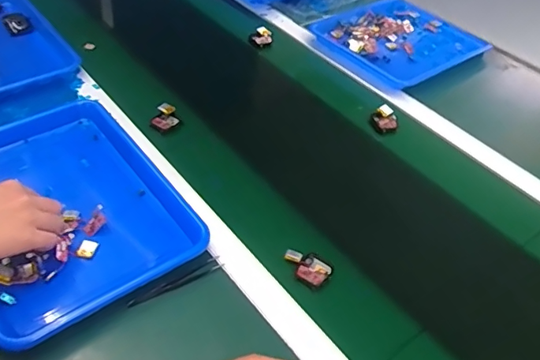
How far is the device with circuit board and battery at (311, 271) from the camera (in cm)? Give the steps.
Edge pixels: (285, 252), (327, 280)
Physical size ≈ 6.1 cm
Size in the image = √((327 − 285)² + (280 − 252)²) = 50 px
Focal length ≈ 500 px
Depth = focal length × physical size / size in the image = 500 × 6.1 / 50 = 61.0 cm
